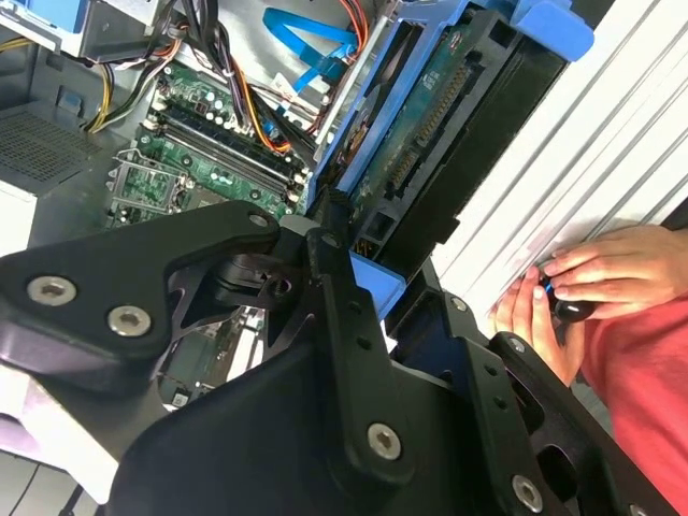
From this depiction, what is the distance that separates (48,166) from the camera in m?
0.331

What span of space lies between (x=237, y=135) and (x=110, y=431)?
37.7 centimetres

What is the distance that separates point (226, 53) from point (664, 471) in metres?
0.727

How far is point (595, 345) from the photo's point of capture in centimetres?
71.3

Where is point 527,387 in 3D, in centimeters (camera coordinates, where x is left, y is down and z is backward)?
(-4.9, 3.5, -11.2)

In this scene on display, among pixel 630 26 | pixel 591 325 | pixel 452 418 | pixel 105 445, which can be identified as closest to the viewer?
pixel 105 445

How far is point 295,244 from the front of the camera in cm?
12.2

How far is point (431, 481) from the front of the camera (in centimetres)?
7.1

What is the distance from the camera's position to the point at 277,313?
116 millimetres

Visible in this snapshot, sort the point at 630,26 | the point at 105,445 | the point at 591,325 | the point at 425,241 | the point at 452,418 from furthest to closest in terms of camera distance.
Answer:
the point at 591,325 → the point at 630,26 → the point at 425,241 → the point at 452,418 → the point at 105,445

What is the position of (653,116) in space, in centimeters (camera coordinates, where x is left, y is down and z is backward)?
(-31.1, -13.9, -42.1)

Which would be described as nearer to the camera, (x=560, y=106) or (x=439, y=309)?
(x=439, y=309)

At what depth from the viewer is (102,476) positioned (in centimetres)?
6.2

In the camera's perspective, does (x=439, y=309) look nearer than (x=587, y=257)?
Yes

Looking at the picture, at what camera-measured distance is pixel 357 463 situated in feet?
0.199

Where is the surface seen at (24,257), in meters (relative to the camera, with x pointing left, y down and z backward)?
(0.052, 0.000, -0.069)

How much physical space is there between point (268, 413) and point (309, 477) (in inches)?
0.48

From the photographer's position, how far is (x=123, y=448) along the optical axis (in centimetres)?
6.2

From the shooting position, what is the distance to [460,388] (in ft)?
0.307

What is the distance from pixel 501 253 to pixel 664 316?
1.052ft

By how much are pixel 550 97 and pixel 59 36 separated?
407 mm

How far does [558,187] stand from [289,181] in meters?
0.289

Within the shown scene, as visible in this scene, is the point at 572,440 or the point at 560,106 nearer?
the point at 572,440
